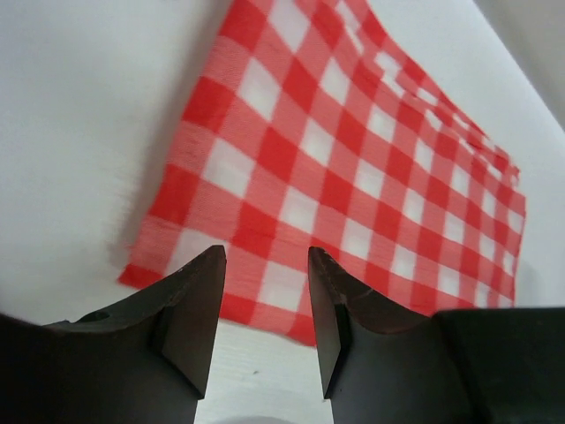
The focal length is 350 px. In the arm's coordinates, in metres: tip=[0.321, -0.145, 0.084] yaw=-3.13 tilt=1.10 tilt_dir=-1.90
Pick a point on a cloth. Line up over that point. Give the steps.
Cloth: pixel (316, 139)
Spot straight below the gripper: (208, 254)
Error right in the image ≈ 0.077 m
Error up in the image ≈ 0.083 m
Image right, in the arm's axes = (cos(yaw), sin(yaw)) = (cos(-3.13), sin(-3.13)) = (-1.000, -0.012)
Image up, in the arm's axes = (-sin(yaw), cos(yaw)) = (0.012, -1.000)
Move = error right * image right + error up * image up = 0.077 * (-1.000, -0.012) + 0.083 * (0.012, -1.000) = (-0.076, -0.084) m
New position = tip + move = (0.321, -0.145) + (-0.076, -0.084) = (0.245, -0.229) m
Length of the move = sqrt((-0.076)^2 + (-0.084)^2) = 0.113 m
Lined up already (within 0.02 m)? 0.113 >= 0.02, so no
